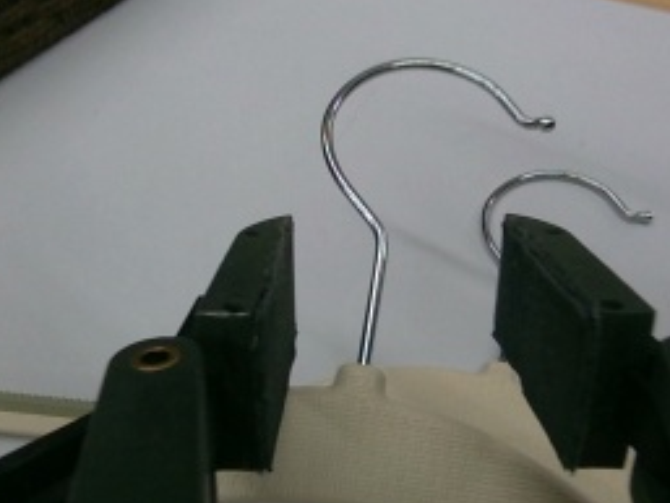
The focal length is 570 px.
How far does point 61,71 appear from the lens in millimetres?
292

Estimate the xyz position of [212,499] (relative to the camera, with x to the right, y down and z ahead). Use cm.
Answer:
(-1.1, 2.2, 5.2)

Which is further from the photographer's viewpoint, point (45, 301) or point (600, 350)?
point (45, 301)

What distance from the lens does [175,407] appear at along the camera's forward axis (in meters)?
0.06

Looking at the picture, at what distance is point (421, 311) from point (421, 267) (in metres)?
0.02

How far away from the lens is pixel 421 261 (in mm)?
186

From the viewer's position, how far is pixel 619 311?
70mm

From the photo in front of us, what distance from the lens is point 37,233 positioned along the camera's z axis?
0.23 m

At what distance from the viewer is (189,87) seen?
0.872 ft

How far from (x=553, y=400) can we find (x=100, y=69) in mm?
279

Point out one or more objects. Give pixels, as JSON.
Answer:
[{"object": "taller hook", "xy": [329, 136]}]

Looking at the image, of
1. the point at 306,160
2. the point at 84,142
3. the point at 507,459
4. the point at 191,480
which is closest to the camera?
the point at 191,480

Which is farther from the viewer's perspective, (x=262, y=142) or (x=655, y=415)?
(x=262, y=142)

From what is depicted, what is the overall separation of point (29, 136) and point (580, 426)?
267 millimetres

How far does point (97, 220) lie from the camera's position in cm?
22.3

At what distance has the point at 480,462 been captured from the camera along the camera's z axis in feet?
0.26

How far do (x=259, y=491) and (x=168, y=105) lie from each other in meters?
0.21

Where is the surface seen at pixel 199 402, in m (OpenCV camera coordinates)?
(-0.015, 0.016, 0.062)
